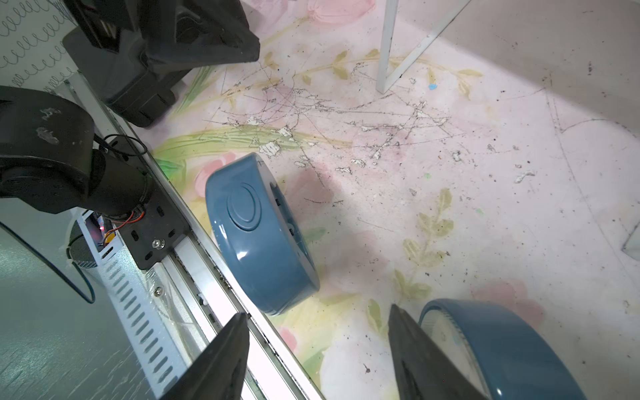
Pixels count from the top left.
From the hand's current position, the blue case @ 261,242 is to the left.
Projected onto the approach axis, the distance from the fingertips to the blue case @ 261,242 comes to 2 inches.
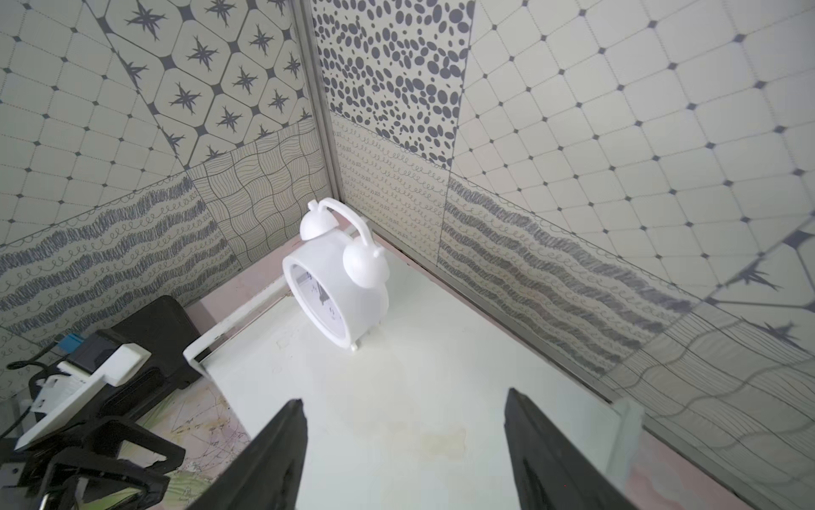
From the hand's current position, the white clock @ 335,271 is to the left.
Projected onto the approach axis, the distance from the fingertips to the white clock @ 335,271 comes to 4 inches.
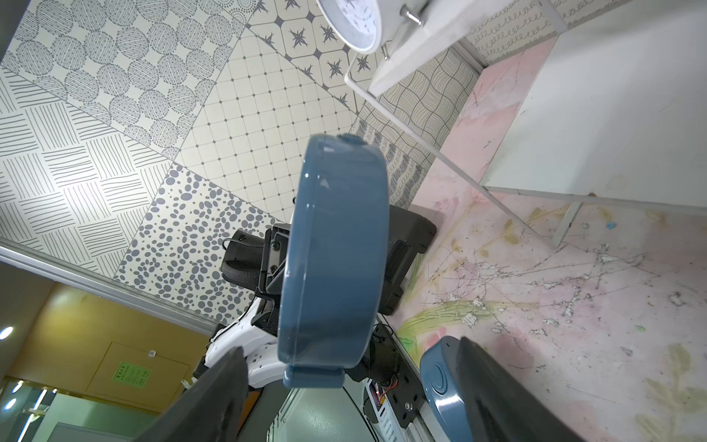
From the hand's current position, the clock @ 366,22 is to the right.
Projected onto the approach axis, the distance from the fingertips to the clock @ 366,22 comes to 7 inches.
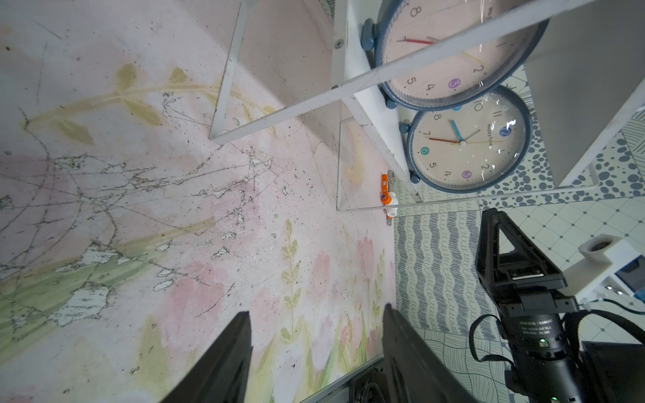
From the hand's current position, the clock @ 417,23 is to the right.
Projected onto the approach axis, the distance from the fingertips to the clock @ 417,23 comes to 6 inches.
